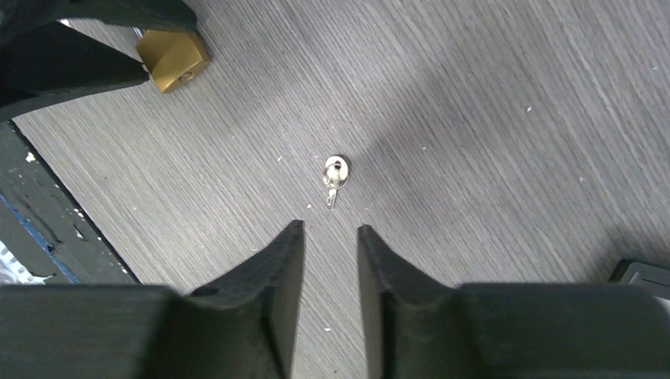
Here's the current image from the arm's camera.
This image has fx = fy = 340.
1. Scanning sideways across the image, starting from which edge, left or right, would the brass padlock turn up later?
Right.
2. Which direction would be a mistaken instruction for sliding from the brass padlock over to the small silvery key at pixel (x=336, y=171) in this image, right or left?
Left.
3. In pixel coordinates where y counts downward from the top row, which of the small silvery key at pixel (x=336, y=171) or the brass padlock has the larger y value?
The small silvery key.
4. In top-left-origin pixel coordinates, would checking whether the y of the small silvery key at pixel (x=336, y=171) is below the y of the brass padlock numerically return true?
No.
